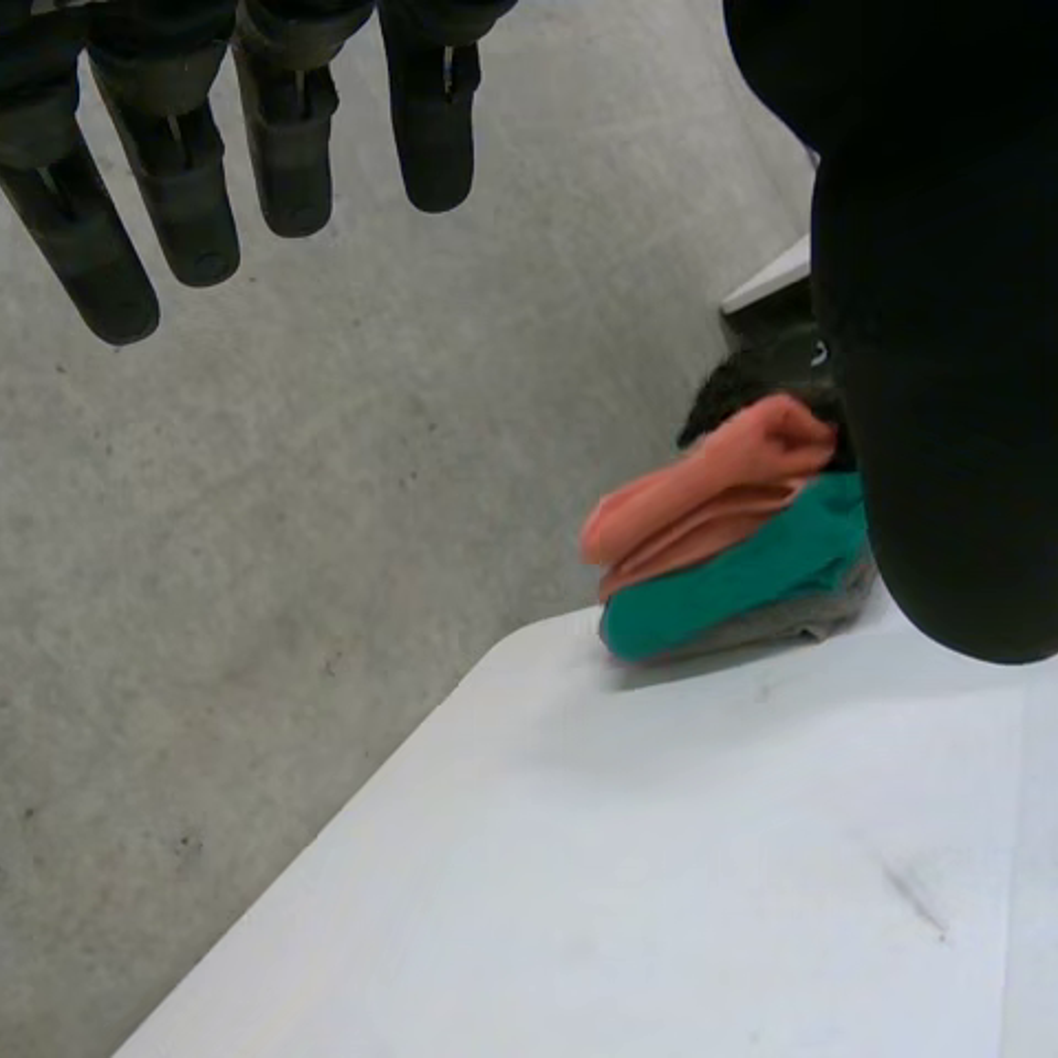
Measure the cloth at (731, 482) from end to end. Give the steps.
True size ~ 19.1 cm
Endpoints: (602, 564), (824, 424)
Size in the image = sqrt((824 - 602)**2 + (564 - 424)**2) = 262 px
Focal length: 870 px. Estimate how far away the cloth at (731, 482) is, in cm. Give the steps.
Distance = focal length * true size / size in the image = 870 * 19.1 / 262 = 63.4 cm
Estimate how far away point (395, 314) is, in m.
1.01
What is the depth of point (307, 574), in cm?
81.6
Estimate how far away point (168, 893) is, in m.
0.65
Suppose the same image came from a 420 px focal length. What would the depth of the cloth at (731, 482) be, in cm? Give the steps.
Distance = focal length * true size / size in the image = 420 * 19.1 / 262 = 30.6 cm
